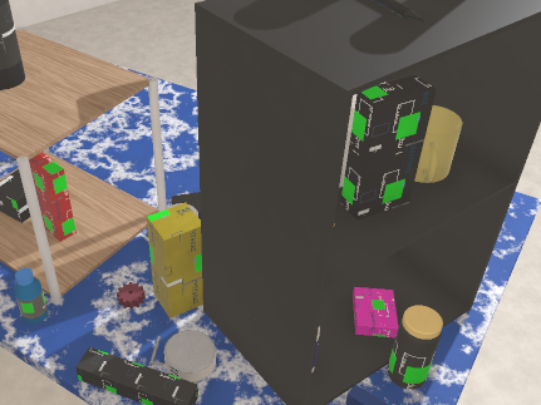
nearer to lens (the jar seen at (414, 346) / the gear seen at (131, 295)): jar
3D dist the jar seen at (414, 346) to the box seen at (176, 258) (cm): 39
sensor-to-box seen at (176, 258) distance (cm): 105
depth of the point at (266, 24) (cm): 74
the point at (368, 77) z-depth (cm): 65
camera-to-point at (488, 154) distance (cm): 103
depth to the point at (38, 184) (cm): 120
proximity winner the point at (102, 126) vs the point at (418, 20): point at (418, 20)
